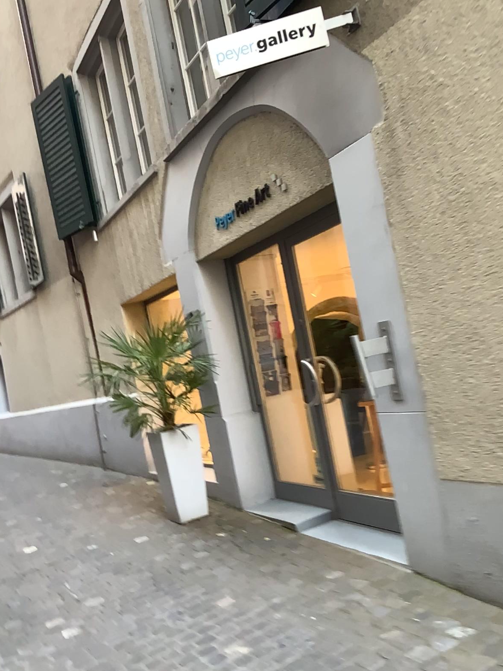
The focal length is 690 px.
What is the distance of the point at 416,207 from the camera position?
3.06 metres

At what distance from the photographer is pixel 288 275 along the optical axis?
4.64 m

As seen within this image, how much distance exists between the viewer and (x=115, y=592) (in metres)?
3.93

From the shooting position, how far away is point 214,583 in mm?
3830

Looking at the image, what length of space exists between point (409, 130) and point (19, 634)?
10.3 feet

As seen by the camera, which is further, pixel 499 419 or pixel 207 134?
pixel 207 134

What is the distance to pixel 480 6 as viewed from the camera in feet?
8.49

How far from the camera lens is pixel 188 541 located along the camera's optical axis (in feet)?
15.5

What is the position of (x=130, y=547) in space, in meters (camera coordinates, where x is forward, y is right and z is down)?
(4.75, -0.83, 1.47)

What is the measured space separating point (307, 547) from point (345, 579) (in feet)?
2.13

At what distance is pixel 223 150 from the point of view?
4.83m

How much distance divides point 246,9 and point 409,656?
3225 millimetres

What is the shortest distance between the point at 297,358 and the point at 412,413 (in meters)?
1.46

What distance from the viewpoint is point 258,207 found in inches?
172

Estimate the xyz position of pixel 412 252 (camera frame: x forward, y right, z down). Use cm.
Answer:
(313, 73, -37)

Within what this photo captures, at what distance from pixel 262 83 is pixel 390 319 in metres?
1.73

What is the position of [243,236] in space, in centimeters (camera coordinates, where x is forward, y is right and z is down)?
(455, -5, -65)

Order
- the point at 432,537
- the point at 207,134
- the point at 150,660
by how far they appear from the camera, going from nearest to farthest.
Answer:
the point at 150,660, the point at 432,537, the point at 207,134

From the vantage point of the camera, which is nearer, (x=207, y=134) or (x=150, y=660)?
(x=150, y=660)

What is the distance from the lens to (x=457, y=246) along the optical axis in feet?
9.43

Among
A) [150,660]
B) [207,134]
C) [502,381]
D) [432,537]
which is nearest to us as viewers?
[502,381]

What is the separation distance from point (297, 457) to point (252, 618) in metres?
1.78

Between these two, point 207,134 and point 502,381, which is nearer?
point 502,381
